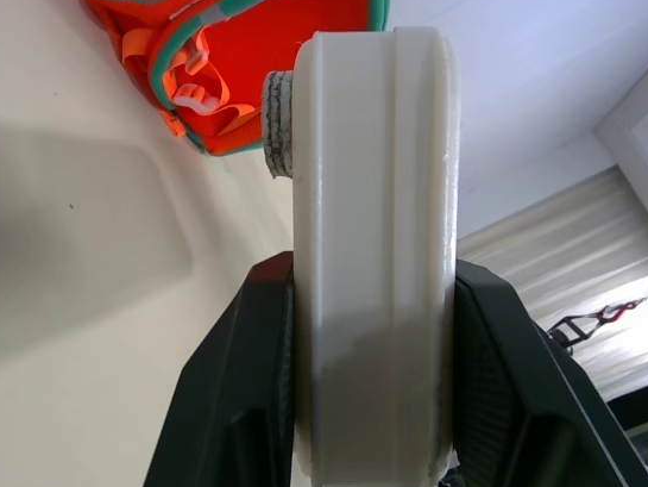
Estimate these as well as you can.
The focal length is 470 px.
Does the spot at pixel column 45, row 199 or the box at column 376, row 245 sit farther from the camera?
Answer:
The spot at pixel column 45, row 199.
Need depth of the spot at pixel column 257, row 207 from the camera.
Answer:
Approximately 16.2 in.
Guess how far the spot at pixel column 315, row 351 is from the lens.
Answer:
Approximately 3.0 in.
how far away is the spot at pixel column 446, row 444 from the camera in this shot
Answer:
Approximately 3.0 in.
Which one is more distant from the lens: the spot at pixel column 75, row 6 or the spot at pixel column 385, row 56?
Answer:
The spot at pixel column 75, row 6.
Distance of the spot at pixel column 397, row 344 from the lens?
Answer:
Approximately 2.9 in.
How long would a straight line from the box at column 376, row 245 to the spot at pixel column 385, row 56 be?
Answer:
Approximately 1.3 in.
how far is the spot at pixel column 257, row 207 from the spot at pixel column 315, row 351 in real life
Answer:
Approximately 13.6 in.
